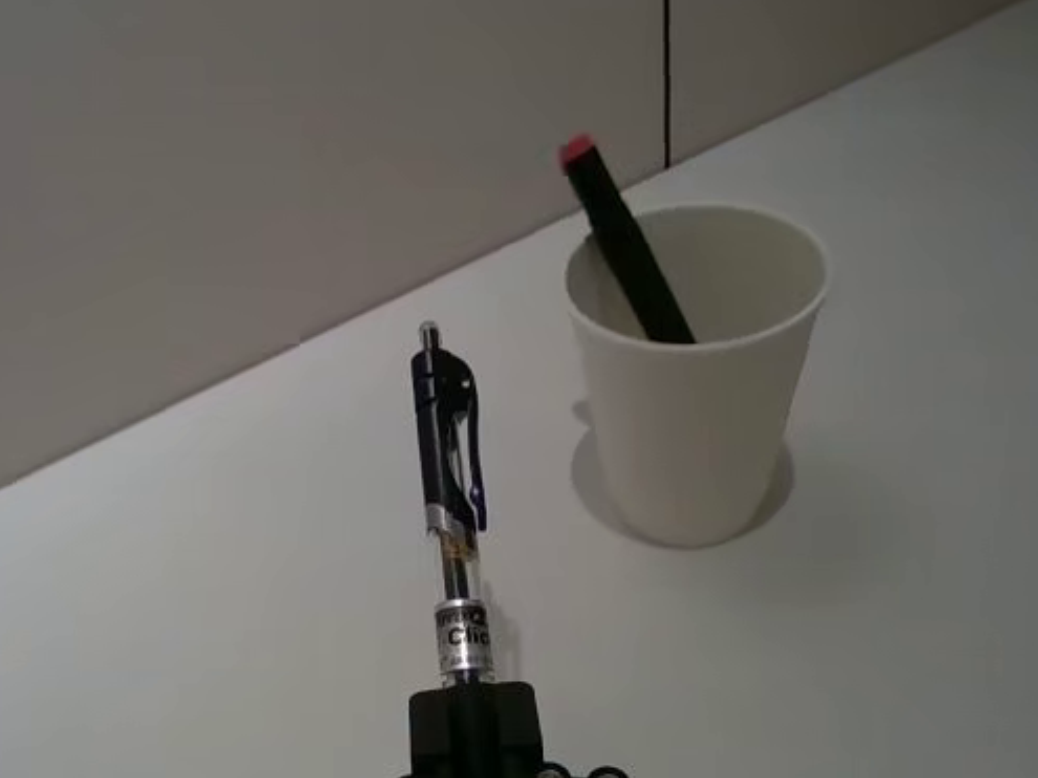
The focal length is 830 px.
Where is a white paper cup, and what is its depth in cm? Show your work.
Position in the image: (688, 418)
Opposite edges: (681, 206), (745, 525)
Size in pixels = √((745 − 681)² + (525 − 206)²) = 325 px
Real size ≈ 11.5 cm
Depth = focal length × real size ÷ size in pixels = 830 × 11.5 ÷ 325 = 29.4 cm
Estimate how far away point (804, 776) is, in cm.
23.7
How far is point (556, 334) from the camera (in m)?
0.392
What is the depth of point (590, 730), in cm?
25.4
